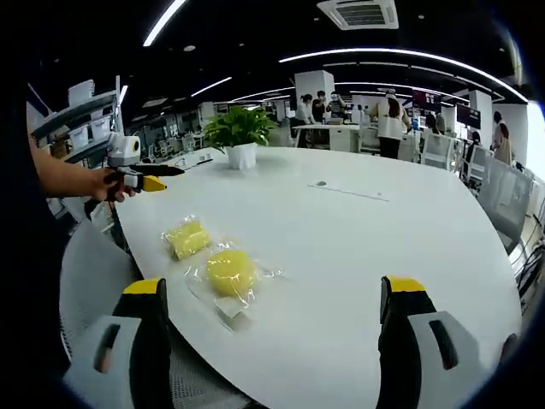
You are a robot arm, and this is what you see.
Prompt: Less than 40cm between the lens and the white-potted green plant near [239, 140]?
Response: no

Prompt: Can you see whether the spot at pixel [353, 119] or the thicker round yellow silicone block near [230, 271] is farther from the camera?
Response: the spot at pixel [353, 119]

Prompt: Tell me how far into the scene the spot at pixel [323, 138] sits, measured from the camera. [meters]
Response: approx. 3.588m

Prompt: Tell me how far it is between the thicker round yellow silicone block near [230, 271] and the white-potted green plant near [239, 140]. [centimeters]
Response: approx. 69.6cm

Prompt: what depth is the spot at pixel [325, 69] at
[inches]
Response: approx. 176.1in

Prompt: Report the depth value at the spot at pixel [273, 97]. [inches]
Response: approx. 218.2in

